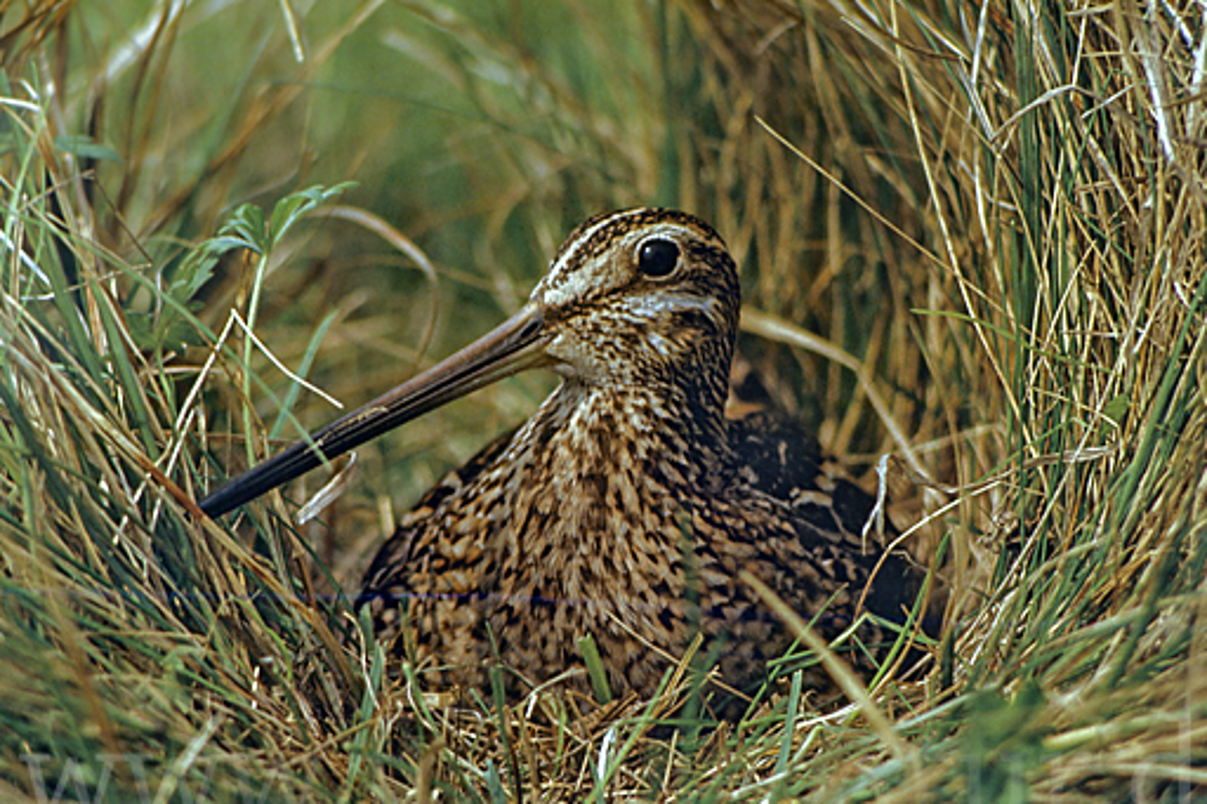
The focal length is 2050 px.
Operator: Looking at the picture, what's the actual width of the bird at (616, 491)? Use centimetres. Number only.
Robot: 7.9
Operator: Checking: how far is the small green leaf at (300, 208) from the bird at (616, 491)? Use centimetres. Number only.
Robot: 7.1
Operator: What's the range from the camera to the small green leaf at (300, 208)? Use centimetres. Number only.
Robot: 31.2
